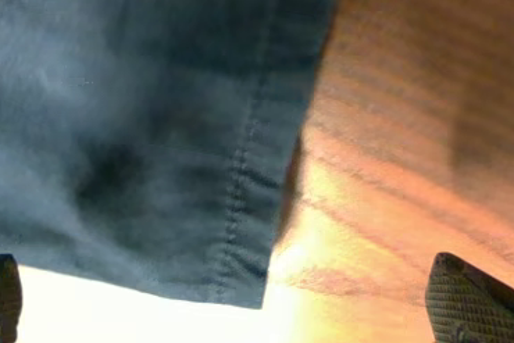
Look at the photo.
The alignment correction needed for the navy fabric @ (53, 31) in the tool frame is 4.5 cm left and 4.4 cm up.
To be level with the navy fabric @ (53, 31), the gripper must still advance 4.8 cm.
